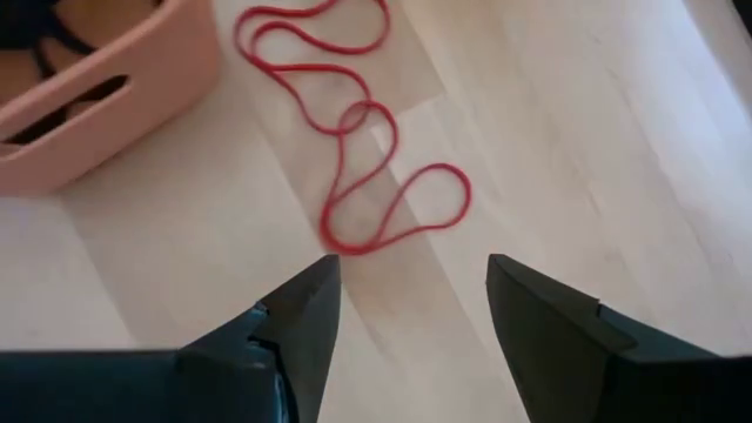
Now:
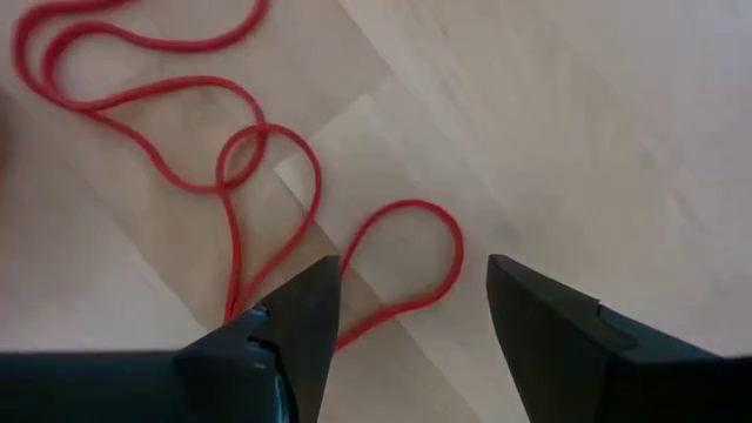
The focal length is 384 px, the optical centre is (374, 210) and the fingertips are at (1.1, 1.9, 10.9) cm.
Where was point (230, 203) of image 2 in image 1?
[342, 142]
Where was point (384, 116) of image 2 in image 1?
[438, 114]
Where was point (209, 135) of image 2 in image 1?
[338, 101]
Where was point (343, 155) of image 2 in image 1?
[411, 131]
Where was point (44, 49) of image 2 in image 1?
[252, 31]
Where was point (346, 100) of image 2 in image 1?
[418, 101]
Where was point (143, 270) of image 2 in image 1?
[278, 173]
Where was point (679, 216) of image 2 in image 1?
[590, 207]
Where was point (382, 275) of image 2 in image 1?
[420, 206]
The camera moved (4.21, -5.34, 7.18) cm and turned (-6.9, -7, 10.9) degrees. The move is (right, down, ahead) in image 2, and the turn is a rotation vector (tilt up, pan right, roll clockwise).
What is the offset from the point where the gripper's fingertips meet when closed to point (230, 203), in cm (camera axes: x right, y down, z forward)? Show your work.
Match in image 1: (342, 142)
Lens distortion: small
With the camera's turn undone = (342, 142) rotated by (6.9, 7, -10.9) degrees = (371, 97)
Shift in x = 371 - 230 = 141 px
Pixels from centre = 371 - 374 = -3 px
Depth = (focal length * move right - pixels from centre * move ahead) / shift = (384 * 4.21 - (-3) * 7.18) / 141 = (1616.64 - (-21.54)) / 141 = 1638.18 / 141 = 11.6 cm
Right of the camera = (x - centre x) * depth / focal length = (230 - 374) * 11.6 / 384 = -4.3 cm
Down from the camera = (y - centre y) * depth / focal length = (203 - 210) * 11.6 / 384 = -0.2 cm
Offset = (right, down, depth) - fingertips = (-4.3, -0.2, 11.6) - (1.1, 1.9, 10.9) = (-5.4, -2.1, 0.7) cm
Between the fingers? no
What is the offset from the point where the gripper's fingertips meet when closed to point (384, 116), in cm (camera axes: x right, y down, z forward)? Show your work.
Match in image 1: (438, 114)
Lens distortion: small
With the camera's turn undone = (438, 114) rotated by (6.9, 7, -10.9) degrees = (465, 44)
Shift in x = 465 - 384 = 81 px
Pixels from centre = 465 - 374 = 91 px
Depth = (focal length * move right - pixels from centre * move ahead) / shift = (384 * 4.21 - 91 * 7.18) / 81 = (1616.64 - 653.38) / 81 = 963.26 / 81 = 11.9 cm
Right of the camera = (x - centre x) * depth / focal length = (384 - 374) * 11.9 / 384 = 0.3 cm
Down from the camera = (y - centre y) * depth / focal length = (116 - 210) * 11.9 / 384 = -2.9 cm
Offset = (right, down, depth) - fingertips = (0.3, -2.9, 11.9) - (1.1, 1.9, 10.9) = (-0.8, -4.8, 1.0) cm
Between the fingers? no
